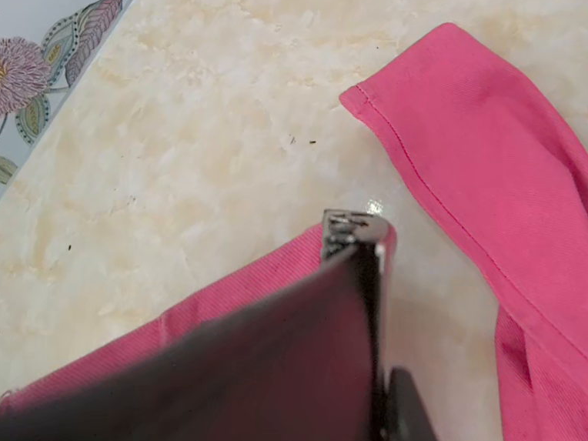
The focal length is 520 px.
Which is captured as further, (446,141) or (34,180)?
(34,180)

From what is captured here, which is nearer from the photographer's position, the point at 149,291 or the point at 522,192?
the point at 522,192

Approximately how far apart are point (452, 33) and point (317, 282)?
0.309 metres

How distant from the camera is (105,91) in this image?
0.579 meters

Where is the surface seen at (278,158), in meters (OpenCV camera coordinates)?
(-0.011, -0.051, 0.437)

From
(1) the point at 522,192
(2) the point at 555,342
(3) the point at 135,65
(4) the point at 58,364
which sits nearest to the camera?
(2) the point at 555,342

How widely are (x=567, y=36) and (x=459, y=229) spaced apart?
0.154 meters

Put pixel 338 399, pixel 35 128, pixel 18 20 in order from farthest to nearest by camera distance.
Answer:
1. pixel 35 128
2. pixel 18 20
3. pixel 338 399

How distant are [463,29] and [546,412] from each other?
24.8 cm

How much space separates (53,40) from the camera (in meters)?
0.650

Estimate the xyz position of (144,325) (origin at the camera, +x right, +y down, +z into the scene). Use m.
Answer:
(-0.117, 0.073, 0.462)

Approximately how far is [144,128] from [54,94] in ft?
0.732

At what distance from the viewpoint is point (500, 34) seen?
353mm

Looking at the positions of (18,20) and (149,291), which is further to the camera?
(18,20)

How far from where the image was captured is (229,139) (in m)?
0.469

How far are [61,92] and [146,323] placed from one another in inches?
14.59

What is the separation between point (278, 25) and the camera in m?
0.475

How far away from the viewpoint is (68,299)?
514mm

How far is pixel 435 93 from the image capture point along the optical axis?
0.331 metres

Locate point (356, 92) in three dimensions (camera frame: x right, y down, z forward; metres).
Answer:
(0.043, -0.082, 0.342)

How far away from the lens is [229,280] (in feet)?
1.363

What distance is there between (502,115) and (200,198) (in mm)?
267

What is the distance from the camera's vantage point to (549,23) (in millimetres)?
334
